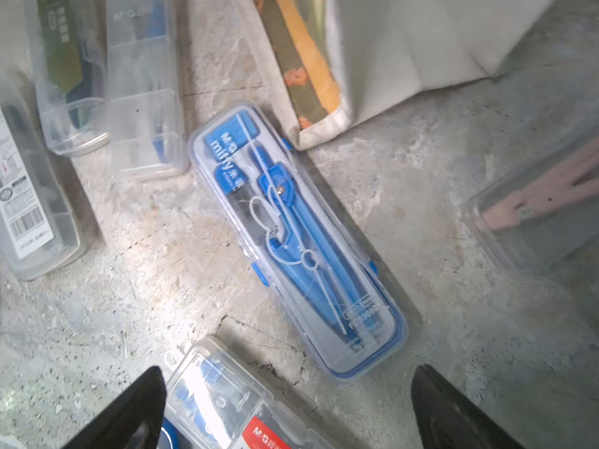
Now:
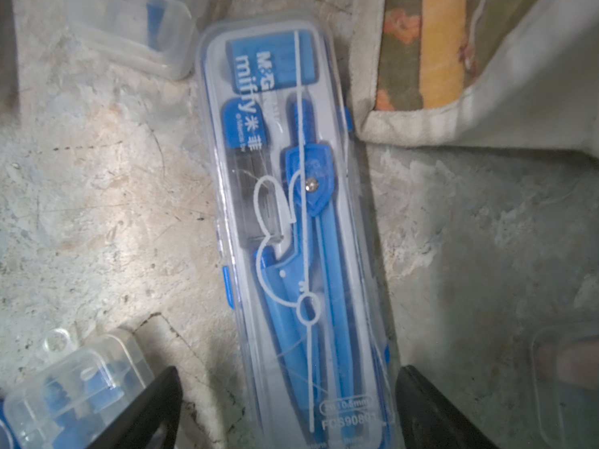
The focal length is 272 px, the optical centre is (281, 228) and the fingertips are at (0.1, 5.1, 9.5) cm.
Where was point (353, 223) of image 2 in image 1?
[316, 198]
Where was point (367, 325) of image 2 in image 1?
[351, 254]
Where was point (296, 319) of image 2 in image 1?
[305, 269]
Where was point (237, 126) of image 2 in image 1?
[226, 179]
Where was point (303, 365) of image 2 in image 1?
[321, 294]
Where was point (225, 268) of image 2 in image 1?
[253, 264]
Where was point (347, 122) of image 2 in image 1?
[286, 145]
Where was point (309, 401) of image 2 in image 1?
[335, 315]
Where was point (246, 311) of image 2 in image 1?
[275, 281]
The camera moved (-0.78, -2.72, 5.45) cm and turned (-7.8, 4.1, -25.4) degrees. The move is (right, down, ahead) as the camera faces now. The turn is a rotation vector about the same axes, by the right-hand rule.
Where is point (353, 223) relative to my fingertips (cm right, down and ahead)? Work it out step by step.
In image 1: (316, 198)
Lens distortion: small
Corrected for the turn = (316, 198) rotated by (7.8, -4.1, 25.4) degrees = (315, 175)
Disparity in y = 175 − 223 = -48 px
Pixels from centre = 175 − 228 = -53 px
Depth = (focal length × move down − pixels from centre × move ahead) / disparity = (272 × (-2.72) − (-53) × 5.45) / (-48) = (-739.84 − (-288.85)) / (-48) = -450.99 / (-48) = 9.4 cm
Right of the camera = (x − centre x) × depth / focal length = (353 − 281) × 9.4 / 272 = 2.5 cm
Down from the camera = (y − centre y) × depth / focal length = (223 − 228) × 9.4 / 272 = -0.2 cm
From the fingertips = (right, down, depth) − fingertips = (2.5, -0.2, 9.4) − (0.1, 5.1, 9.5) = (2.4, -5.3, -0.1) cm
Would the fingertips close on that exact spot? no
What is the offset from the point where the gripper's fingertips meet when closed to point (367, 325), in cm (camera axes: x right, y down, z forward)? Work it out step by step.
In image 1: (351, 254)
Lens distortion: small
Corrected for the turn = (351, 254) rotated by (7.8, -4.1, 25.4) degrees = (321, 241)
Disparity in y = 241 − 325 = -84 px
Pixels from centre = 241 − 228 = 13 px
Depth = (focal length × move down − pixels from centre × move ahead) / disparity = (272 × (-2.72) − 13 × 5.45) / (-84) = (-739.84 − 70.85) / (-84) = -810.69 / (-84) = 9.7 cm
Right of the camera ≈ 3.1 cm
Down from the camera ≈ 3.2 cm
From the fingertips = (right, down, depth) − fingertips = (3.1, 3.2, 9.7) − (0.1, 5.1, 9.5) = (3.0, -1.9, 0.2) cm
Would the fingertips close on that exact spot? maybe
